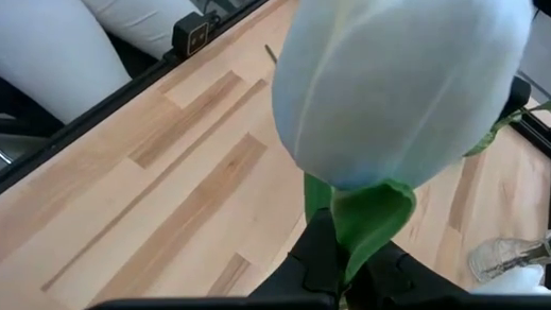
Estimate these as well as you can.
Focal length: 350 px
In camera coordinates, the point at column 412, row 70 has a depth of six centimetres.
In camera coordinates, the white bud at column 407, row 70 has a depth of six centimetres.
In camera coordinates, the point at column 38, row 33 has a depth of sixty-two centimetres.
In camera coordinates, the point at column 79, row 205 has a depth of thirty-nine centimetres.
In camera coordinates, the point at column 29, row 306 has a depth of thirty-four centimetres.
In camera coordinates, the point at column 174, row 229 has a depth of forty-one centimetres.
